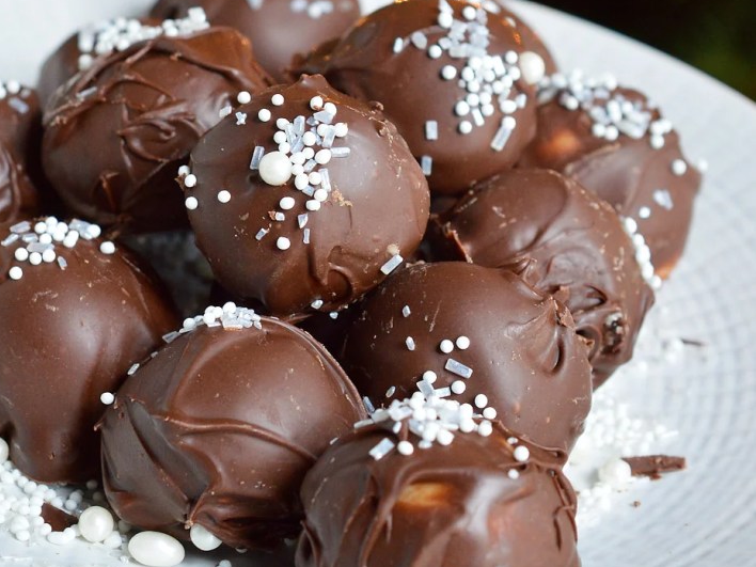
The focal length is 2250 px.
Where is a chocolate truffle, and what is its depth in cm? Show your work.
Position in the image: (437, 535)
Opposite edges: (306, 522), (575, 548)
Size in the image = √((575 - 306)² + (548 - 522)²) = 270 px
Real size ≈ 3.7 cm
Depth = focal length · real size / size in the image = 2250 · 3.7 / 270 = 30.8 cm
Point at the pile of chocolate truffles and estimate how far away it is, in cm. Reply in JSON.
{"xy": [321, 260], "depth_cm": 33.9}
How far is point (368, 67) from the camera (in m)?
0.372
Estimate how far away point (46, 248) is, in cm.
35.0
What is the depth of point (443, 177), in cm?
37.1
